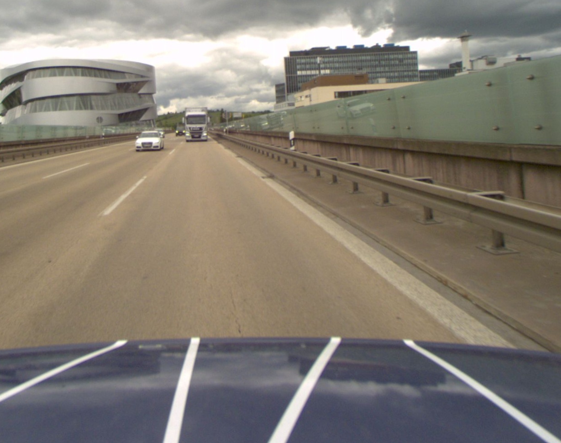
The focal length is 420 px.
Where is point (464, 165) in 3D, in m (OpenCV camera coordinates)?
(2.61, -0.88, 6.77)

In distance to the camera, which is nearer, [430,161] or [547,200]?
[547,200]

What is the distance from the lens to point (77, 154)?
2560cm

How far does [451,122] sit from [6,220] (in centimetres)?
814

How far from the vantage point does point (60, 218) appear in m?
7.48

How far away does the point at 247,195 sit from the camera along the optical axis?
10162 millimetres

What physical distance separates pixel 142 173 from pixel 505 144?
1189cm

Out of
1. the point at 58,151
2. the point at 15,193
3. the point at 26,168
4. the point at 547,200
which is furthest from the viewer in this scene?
the point at 58,151

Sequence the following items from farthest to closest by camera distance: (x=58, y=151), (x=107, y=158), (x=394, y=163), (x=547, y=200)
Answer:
(x=58, y=151)
(x=107, y=158)
(x=394, y=163)
(x=547, y=200)

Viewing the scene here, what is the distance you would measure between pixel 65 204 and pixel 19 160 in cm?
1586

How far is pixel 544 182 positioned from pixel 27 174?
1598cm

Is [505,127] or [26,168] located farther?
[26,168]

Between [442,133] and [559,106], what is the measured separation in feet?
7.80

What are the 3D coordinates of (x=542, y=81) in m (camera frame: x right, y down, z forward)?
(2.94, -1.65, 5.27)

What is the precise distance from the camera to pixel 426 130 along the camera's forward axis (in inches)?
307

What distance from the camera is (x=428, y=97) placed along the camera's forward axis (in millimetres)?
7485

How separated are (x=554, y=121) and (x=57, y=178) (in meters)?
13.7

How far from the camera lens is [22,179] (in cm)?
1345

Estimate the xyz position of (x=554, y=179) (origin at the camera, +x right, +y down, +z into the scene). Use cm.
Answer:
(293, -53, 531)

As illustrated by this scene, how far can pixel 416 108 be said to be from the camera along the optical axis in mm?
8125

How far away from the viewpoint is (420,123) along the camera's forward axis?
7872 mm

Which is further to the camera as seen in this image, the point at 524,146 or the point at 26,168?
the point at 26,168

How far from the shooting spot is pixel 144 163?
1863 cm
